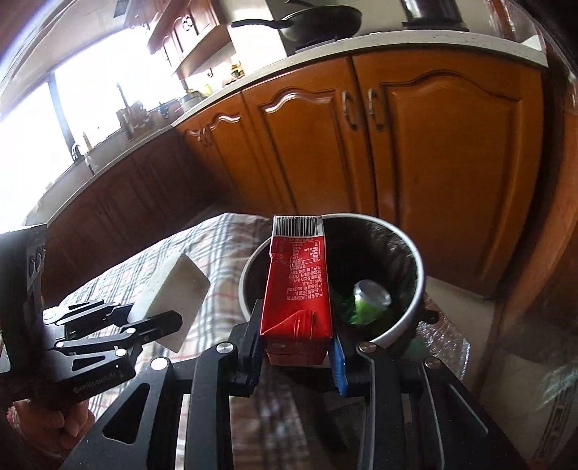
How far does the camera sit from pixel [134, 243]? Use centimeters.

Pixel [134, 243] sits about 131.3cm away.

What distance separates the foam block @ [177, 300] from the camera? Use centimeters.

16.6cm, roughly.

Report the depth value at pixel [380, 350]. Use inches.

Maybe 3.0in.

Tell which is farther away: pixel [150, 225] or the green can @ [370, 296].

Pixel [150, 225] is farther.

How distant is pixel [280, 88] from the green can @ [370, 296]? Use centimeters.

It comes to 64.6cm.

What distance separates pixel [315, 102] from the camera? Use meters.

Around 0.530m.

